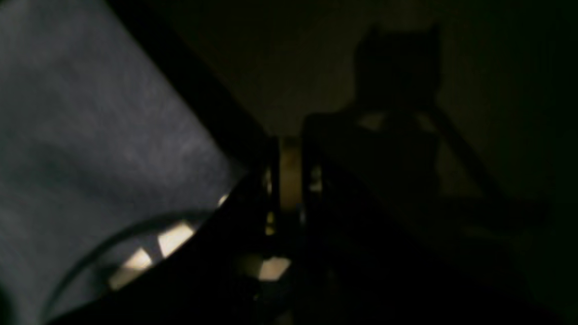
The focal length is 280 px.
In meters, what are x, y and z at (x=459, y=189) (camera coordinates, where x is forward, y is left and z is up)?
(0.126, -0.079, -0.013)

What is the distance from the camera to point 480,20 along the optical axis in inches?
4.90

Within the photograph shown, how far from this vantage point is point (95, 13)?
0.499 ft

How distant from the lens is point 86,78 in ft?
0.505

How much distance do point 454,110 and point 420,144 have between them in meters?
0.022

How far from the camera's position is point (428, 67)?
0.128 m

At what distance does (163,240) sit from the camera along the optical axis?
0.147 metres

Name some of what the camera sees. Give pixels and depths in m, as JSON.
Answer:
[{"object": "shirt", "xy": [72, 128], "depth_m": 0.156}]

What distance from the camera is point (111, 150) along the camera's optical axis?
0.152m

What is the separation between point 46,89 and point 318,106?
153mm

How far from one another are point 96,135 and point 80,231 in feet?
0.177

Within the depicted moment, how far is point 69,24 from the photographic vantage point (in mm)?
155

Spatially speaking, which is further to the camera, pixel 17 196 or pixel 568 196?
pixel 17 196

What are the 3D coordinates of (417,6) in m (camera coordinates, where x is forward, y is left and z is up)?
(0.129, -0.062, 0.074)

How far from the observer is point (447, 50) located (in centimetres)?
12.7

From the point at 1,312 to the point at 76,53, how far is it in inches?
6.27
